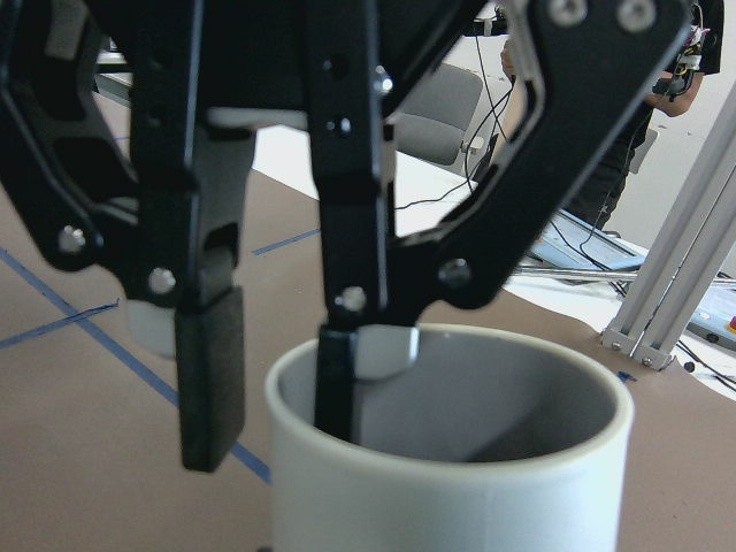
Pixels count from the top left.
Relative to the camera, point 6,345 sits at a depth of 417 millimetres.
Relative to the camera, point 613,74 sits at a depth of 85 millimetres.
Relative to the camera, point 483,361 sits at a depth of 159 millimetres.
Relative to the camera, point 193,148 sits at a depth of 104 millimetres.
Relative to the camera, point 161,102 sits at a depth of 102 millimetres.
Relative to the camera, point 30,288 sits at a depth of 485 millimetres.
